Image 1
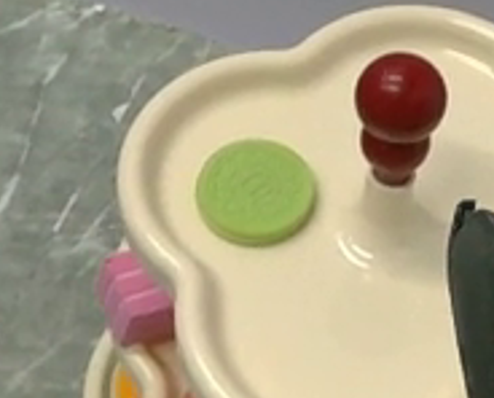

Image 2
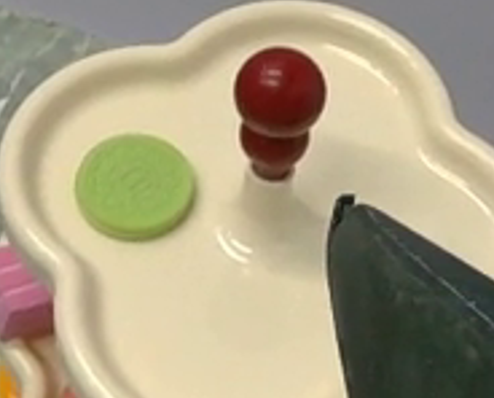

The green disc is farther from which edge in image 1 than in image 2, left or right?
Left.

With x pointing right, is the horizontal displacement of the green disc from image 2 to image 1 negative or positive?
Positive.

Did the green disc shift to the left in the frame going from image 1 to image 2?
Yes.

